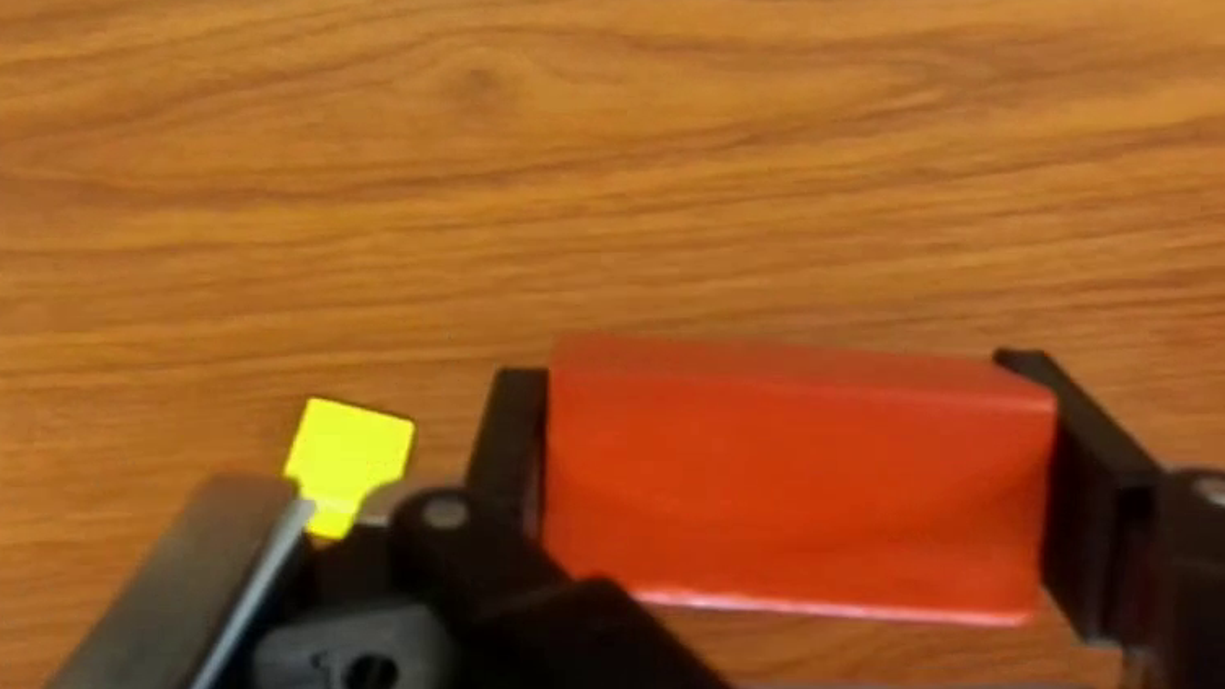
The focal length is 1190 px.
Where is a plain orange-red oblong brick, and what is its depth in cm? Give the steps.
Pixel: (795, 489)
Endpoints: (789, 612), (805, 347)
Span in pixels = √((805 − 789)² + (612 − 347)²) = 265 px
Actual span ≈ 3.3 cm
Distance = focal length × actual span / span in pixels = 1190 × 3.3 / 265 = 14.8 cm
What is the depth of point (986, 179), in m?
0.307
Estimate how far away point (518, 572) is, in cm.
10.8
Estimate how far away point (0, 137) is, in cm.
31.9
